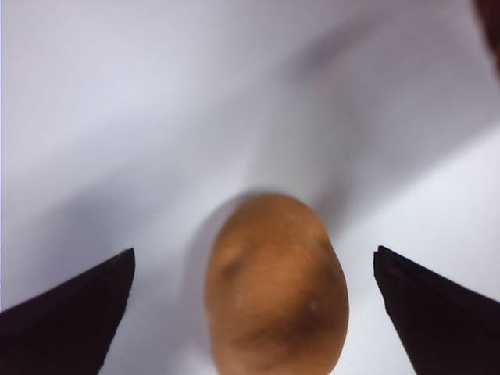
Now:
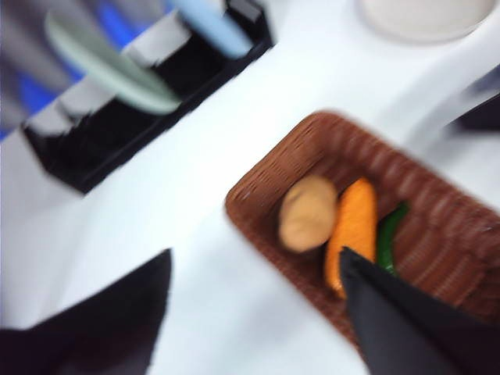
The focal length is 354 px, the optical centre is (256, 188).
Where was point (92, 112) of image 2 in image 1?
out of view
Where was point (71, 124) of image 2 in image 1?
out of view
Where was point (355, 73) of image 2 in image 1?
out of view
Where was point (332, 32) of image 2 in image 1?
out of view
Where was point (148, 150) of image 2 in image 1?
out of view
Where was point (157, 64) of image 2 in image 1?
out of view
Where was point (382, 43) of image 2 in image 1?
out of view
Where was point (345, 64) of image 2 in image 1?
out of view
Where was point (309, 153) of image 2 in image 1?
out of view
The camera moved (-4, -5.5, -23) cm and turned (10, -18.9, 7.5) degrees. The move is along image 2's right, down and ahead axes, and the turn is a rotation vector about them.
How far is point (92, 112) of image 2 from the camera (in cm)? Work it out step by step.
In image 1: out of view, so can't triangulate
Depth ≈ 59.9 cm
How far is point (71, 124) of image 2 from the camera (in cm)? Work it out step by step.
In image 1: out of view, so can't triangulate
Depth ≈ 62.9 cm
